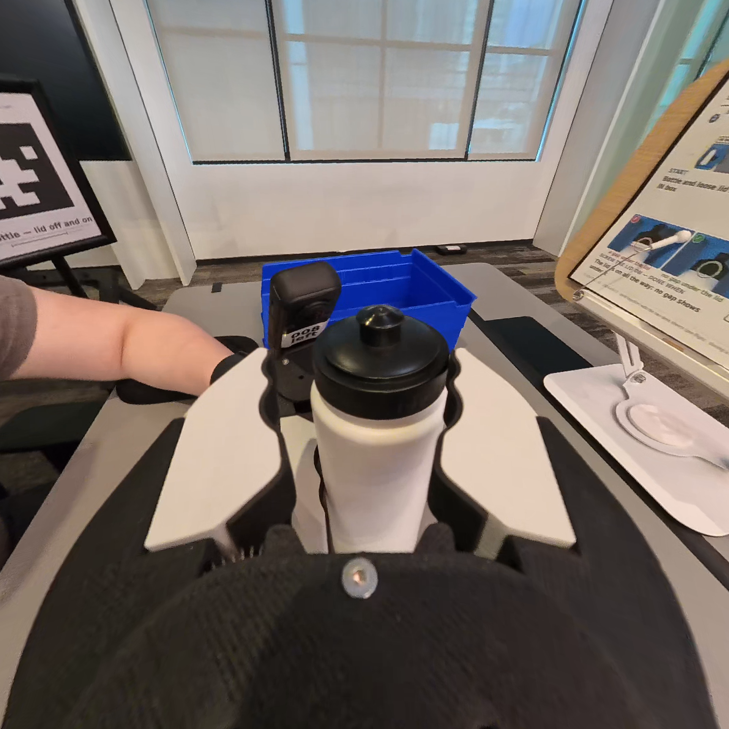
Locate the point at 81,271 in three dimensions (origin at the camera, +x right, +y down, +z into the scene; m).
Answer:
(-1.259, -0.415, 1.361)

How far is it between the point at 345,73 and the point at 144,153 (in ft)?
4.969

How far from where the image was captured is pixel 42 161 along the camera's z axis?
0.632 metres

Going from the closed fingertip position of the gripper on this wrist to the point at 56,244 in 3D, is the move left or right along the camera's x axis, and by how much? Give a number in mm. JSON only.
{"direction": "left", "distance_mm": 695}

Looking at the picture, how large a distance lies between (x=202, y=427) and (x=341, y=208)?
2950 millimetres

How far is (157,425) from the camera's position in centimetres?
37.8

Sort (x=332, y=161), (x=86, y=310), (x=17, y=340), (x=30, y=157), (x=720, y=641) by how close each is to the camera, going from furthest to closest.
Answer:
1. (x=332, y=161)
2. (x=30, y=157)
3. (x=86, y=310)
4. (x=17, y=340)
5. (x=720, y=641)

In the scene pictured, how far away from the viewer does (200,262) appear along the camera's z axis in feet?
8.884

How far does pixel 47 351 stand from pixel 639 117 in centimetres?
388.3

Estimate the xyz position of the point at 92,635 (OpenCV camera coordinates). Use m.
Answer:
(-0.042, 0.042, 0.047)

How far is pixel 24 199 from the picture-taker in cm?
62.7

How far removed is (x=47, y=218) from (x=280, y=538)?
972 millimetres

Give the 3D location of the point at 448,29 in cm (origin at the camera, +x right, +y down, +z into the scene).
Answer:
(60.7, -241.8, 220.9)

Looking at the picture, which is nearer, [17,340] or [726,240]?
[726,240]

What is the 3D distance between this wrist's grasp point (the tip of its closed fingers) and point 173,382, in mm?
320

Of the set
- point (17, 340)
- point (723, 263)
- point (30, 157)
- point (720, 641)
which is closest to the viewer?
point (720, 641)

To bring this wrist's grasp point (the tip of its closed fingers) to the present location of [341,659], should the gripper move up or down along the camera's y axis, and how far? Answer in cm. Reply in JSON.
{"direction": "down", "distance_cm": 4.6}

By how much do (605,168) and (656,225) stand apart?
3.452 m

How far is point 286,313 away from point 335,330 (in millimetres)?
61

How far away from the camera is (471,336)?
53.1 cm

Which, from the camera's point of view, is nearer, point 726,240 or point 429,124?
point 726,240

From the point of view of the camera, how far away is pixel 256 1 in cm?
193.4

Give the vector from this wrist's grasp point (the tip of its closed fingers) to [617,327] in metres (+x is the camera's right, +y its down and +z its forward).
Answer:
(0.249, -0.030, 0.154)

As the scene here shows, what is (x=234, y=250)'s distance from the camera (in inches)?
106.07

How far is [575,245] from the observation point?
37.4cm

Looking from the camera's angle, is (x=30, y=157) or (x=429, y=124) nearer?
(x=30, y=157)

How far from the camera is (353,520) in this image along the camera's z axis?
0.186 m
